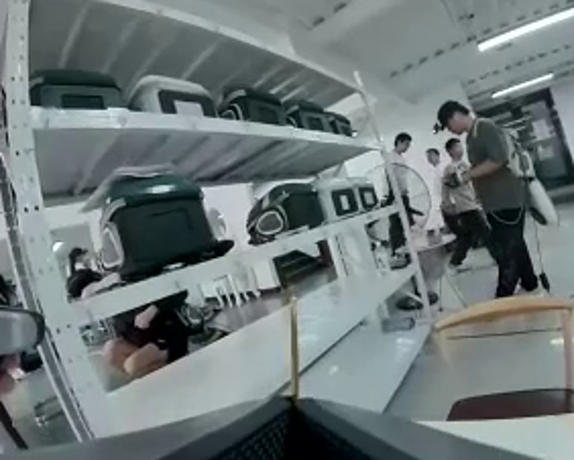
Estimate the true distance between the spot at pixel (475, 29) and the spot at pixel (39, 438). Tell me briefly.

Straight line: 18.8ft.

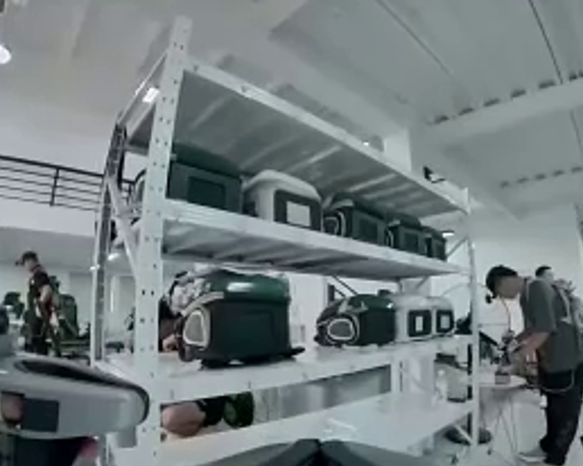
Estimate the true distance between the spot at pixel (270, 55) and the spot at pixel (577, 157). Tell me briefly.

Straight line: 11.6ft.

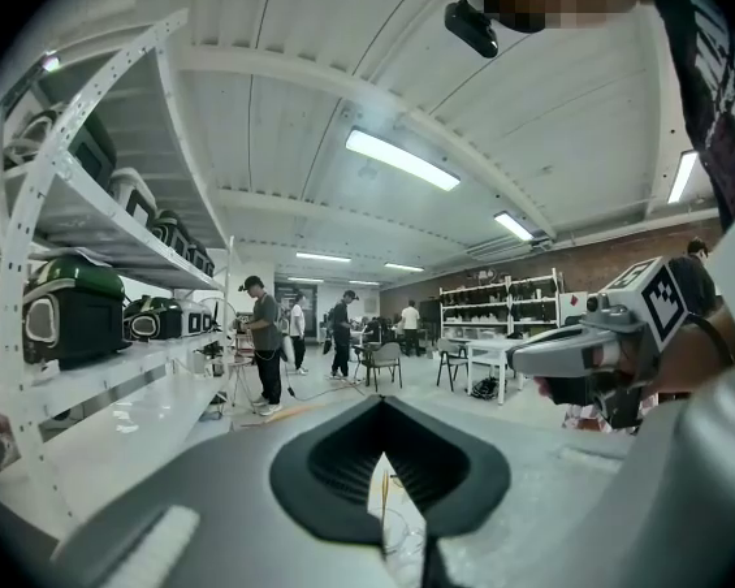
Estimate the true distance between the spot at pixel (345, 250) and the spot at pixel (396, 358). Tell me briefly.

Straight line: 9.4ft.

